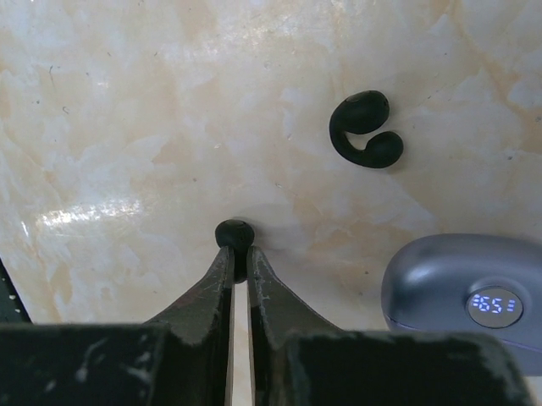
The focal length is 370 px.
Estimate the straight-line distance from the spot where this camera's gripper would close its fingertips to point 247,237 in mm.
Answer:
9

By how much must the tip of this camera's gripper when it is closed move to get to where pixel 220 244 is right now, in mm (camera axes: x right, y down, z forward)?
(-10, -3, 10)

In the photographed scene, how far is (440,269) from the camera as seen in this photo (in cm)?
12.1

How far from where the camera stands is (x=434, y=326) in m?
0.12

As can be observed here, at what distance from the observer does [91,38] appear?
147mm

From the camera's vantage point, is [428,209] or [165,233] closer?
[428,209]

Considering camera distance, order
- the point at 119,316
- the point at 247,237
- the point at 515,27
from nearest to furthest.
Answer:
the point at 515,27 < the point at 247,237 < the point at 119,316

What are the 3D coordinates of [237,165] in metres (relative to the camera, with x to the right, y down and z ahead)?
(-0.014, -0.015, 0.150)

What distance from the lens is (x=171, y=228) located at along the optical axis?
171 millimetres

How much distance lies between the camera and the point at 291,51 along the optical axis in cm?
12.9

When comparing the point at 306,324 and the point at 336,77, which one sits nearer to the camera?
the point at 306,324

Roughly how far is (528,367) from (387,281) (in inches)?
1.95

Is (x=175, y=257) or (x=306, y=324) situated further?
(x=175, y=257)

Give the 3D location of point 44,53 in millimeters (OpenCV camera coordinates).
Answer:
(-100, -66, 155)

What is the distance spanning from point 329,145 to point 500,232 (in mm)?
68

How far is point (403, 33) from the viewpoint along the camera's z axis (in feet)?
0.39

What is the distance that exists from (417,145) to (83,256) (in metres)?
0.17

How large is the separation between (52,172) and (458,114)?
0.18 metres

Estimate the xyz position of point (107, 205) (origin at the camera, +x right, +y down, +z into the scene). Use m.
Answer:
(-0.080, 0.001, 0.176)

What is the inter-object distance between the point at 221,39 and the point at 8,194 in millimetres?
150

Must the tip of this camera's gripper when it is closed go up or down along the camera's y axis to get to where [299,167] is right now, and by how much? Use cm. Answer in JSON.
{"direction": "up", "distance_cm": 3.6}

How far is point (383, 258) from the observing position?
0.15 m

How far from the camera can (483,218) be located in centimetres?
13.3

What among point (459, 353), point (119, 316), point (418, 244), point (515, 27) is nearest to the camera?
point (459, 353)

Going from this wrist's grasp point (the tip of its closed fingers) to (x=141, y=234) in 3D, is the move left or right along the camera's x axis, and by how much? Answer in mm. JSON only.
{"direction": "left", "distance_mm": 53}

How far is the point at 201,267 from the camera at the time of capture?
0.17 m

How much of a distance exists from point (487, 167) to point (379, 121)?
1.62 inches
